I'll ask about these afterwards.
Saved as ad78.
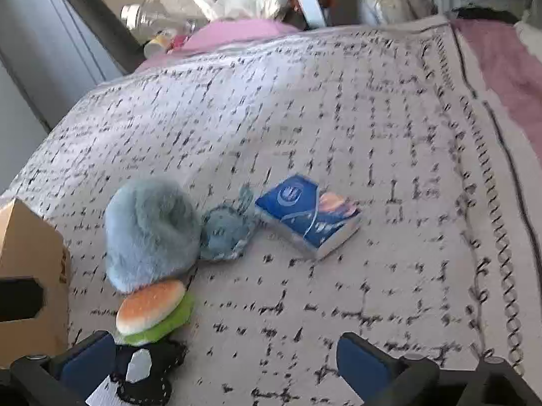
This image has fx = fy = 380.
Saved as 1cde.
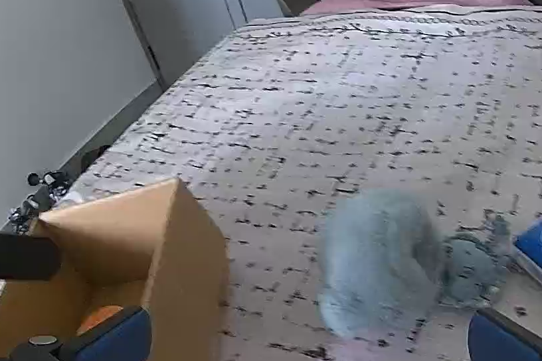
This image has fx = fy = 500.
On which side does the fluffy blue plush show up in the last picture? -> right
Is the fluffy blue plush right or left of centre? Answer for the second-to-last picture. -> left
